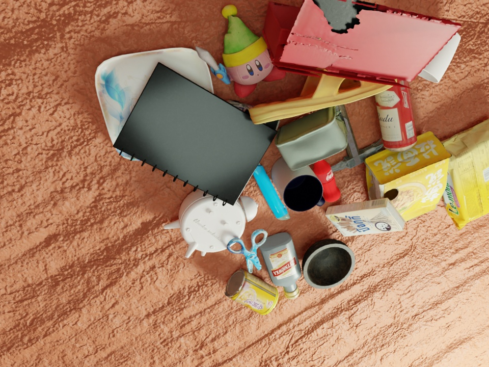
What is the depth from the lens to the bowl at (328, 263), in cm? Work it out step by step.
Edge pixels: (301, 264), (354, 264)
Actual size across the view ≈ 11.9 cm
Size in pixels = 354 − 301 = 53 px
Focal length ≈ 470 px
Distance = focal length × actual size / size in pixels = 470 × 11.9 / 53 = 105.5 cm
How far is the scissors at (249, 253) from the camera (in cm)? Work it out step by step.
Edge pixels: (259, 229), (259, 270)
Actual size across the view ≈ 8.4 cm
Size in pixels = 270 − 229 = 41 px
Distance = focal length × actual size / size in pixels = 470 × 8.4 / 41 = 96.3 cm
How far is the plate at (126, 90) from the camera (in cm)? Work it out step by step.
Edge pixels: (102, 115), (206, 63)
Actual size across the view ≈ 20.0 cm
Size in pixels = √((206 − 102)² + (115 − 63)²) = 116 px
Distance = focal length × actual size / size in pixels = 470 × 20.0 / 116 = 81.0 cm
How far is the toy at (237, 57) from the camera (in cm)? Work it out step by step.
Edge pixels: (221, 9), (282, 78)
Actual size across the view ≈ 15.5 cm
Size in pixels = √((282 − 221)² + (78 − 9)²) = 92 px
Distance = focal length × actual size / size in pixels = 470 × 15.5 / 92 = 79.2 cm
